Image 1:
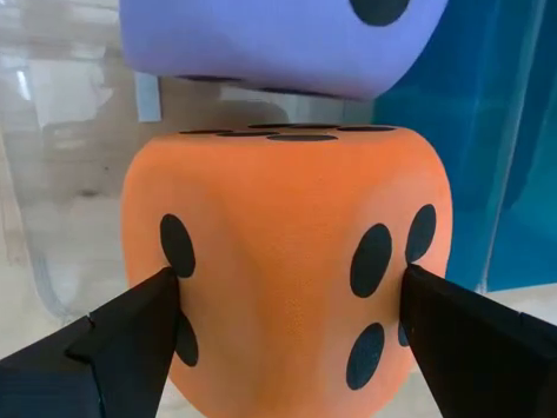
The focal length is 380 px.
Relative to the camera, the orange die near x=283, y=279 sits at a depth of 7.3 cm.
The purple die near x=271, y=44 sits 8.3 cm from the camera.
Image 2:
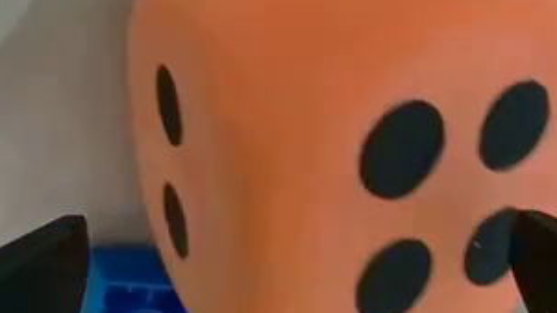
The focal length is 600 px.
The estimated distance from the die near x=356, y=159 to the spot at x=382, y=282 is 2.6 cm.
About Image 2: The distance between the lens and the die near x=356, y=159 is 9.6 cm.
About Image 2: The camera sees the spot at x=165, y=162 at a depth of 12.7 cm.
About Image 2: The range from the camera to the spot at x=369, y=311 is 11.0 cm.
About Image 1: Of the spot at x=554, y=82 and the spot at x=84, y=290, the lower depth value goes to the spot at x=84, y=290.
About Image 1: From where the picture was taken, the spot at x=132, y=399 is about 7.1 cm away.
